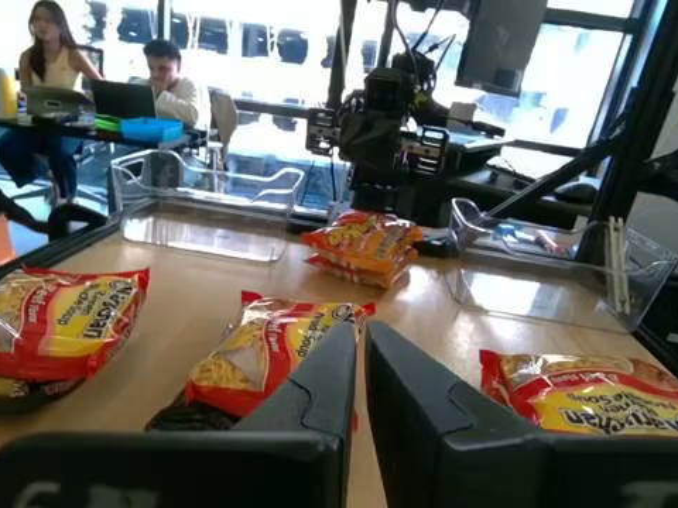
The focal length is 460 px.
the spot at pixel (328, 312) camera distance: 0.358 m
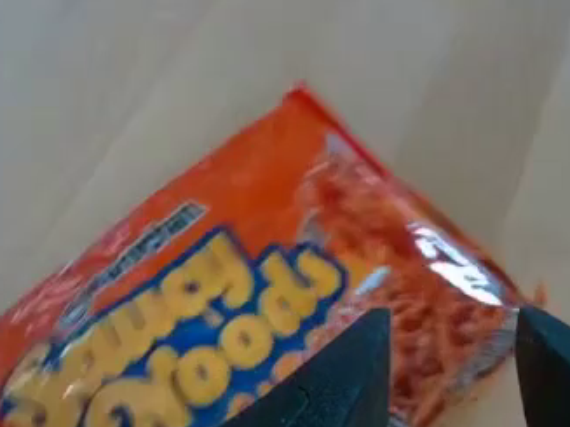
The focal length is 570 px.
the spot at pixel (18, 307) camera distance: 0.176 m
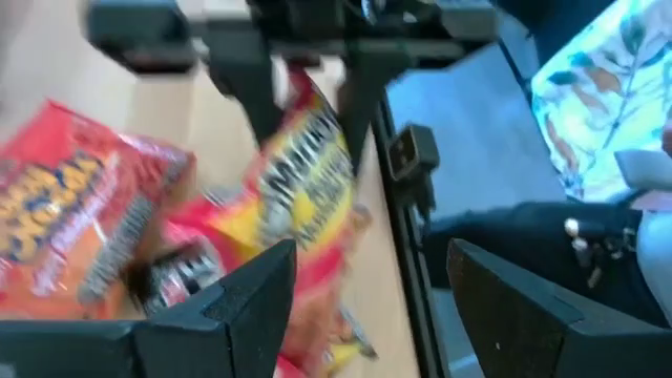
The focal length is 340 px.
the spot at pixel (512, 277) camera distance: 0.077 m
